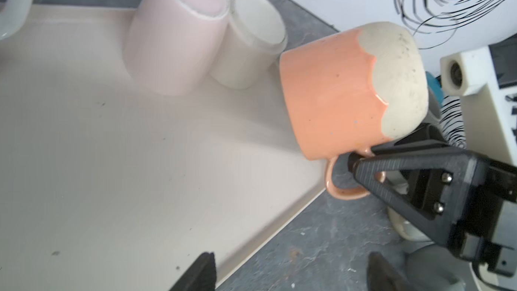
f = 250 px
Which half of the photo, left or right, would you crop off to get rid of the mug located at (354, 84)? right
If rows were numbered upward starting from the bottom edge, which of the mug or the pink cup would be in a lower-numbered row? the mug
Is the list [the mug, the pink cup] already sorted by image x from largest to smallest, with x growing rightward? yes
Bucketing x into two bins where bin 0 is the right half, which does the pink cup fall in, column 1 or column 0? column 1
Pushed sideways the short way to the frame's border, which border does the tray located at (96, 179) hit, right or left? left
